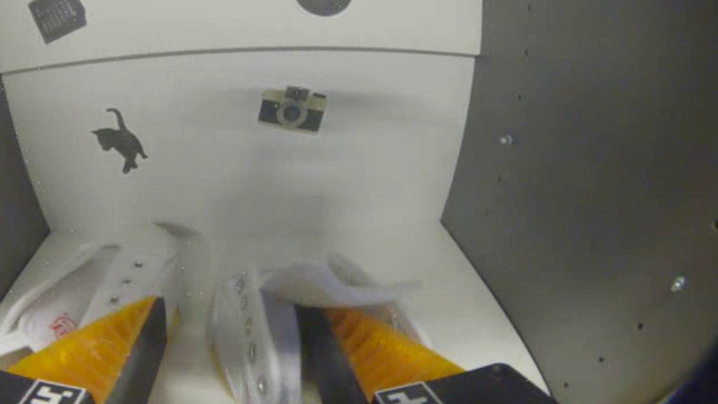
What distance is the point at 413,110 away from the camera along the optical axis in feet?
0.822

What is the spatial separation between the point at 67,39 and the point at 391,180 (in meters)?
0.257

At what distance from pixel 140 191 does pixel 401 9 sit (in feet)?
0.771

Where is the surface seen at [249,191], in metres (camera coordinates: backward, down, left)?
(-0.253, -0.008, 0.078)

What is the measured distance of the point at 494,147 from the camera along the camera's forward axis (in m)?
0.241

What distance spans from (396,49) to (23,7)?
0.832 ft

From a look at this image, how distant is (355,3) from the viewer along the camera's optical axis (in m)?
0.194

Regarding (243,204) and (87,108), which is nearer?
(87,108)

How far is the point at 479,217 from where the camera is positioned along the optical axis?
10.38 inches

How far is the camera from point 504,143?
0.753 ft

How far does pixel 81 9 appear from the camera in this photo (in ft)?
0.463

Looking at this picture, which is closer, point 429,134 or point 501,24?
point 501,24

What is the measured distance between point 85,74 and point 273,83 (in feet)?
0.410

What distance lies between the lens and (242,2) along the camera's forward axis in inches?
6.85

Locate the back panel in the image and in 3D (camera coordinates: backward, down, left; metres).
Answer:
(232, 165), at (-0.237, -0.028, 0.086)

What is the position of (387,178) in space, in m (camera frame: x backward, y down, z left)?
(-0.278, -0.020, -0.022)

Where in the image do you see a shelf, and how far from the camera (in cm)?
(232,17), 17.7 cm

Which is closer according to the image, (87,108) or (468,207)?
(87,108)

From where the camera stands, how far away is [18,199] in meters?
0.179
